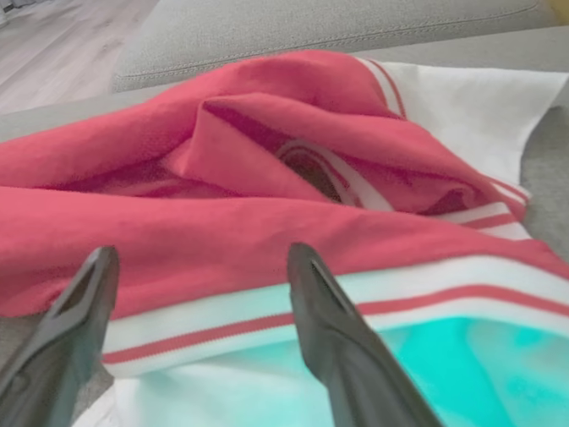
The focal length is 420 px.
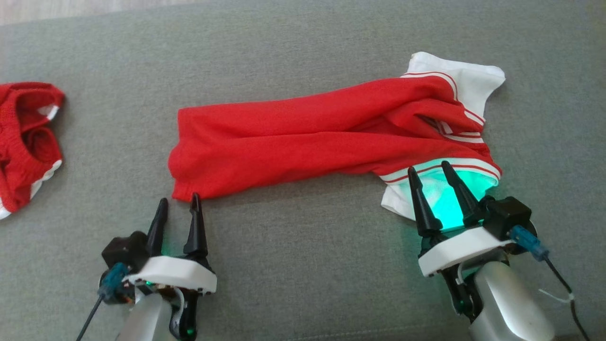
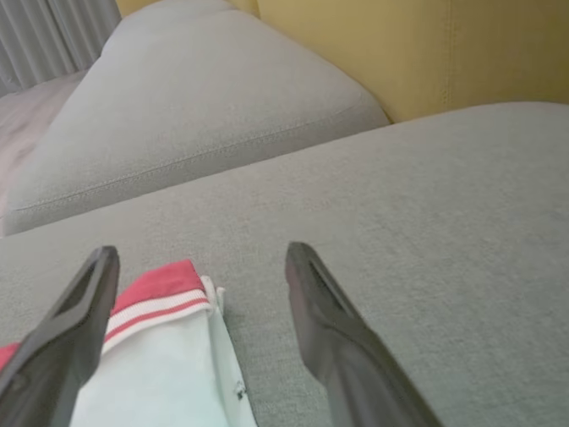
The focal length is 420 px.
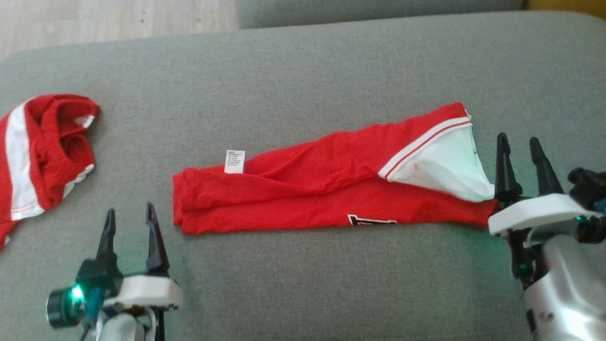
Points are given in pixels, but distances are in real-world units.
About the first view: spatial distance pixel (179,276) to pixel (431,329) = 7.3 centimeters
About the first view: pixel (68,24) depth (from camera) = 230.9 centimeters
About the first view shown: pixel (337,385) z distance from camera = 7.7 centimeters
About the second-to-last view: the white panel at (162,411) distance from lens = 15.6 centimeters
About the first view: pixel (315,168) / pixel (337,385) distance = 10.2 centimeters
